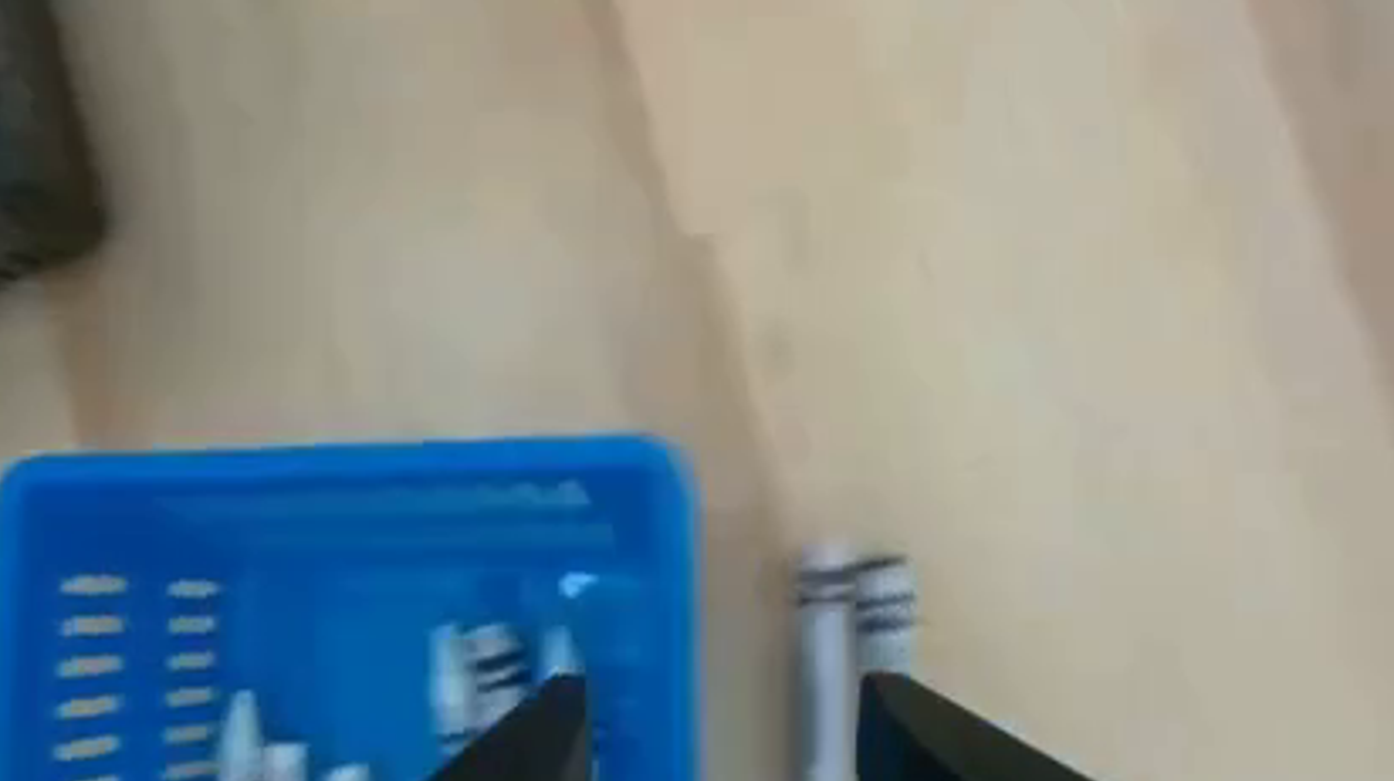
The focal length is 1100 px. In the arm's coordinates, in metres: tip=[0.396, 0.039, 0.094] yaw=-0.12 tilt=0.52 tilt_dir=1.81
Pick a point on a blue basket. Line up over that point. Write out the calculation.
Blue basket: at (201, 573)
Going straight down, the gripper lands at: (790, 689)
Offset right in the image ≈ -0.108 m
Offset up in the image ≈ 0.021 m
Image right, in the arm's axes = (cos(yaw), sin(yaw)) = (cos(-0.12), sin(-0.12)) = (0.993, -0.120)
Image up, in the arm's axes = (-sin(yaw), cos(yaw)) = (0.120, 0.993)
Move = offset right * image right + offset up * image up = -0.108 * (0.993, -0.120) + 0.021 * (0.120, 0.993) = (-0.105, 0.034) m
New position = tip + move = (0.396, 0.039) + (-0.105, 0.034) = (0.291, 0.073) m
Distance to move = sqrt((-0.105)^2 + 0.034^2) = 0.110 m
Lined up already (within 0.02 m)? 0.110 >= 0.02, so no
